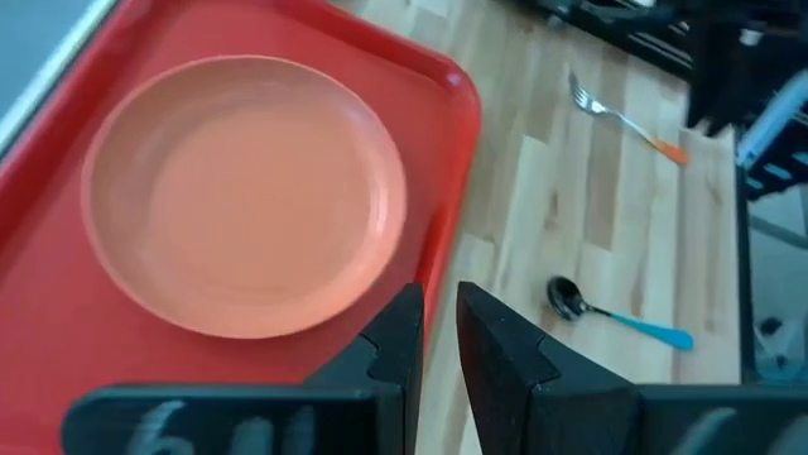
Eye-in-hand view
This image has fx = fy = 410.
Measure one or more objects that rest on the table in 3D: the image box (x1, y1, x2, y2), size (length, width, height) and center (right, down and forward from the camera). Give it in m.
- spoon with blue handle: [547, 277, 694, 350]; [0.208, 0.038, 0.024]; [0.236, 0.100, 0.432] m

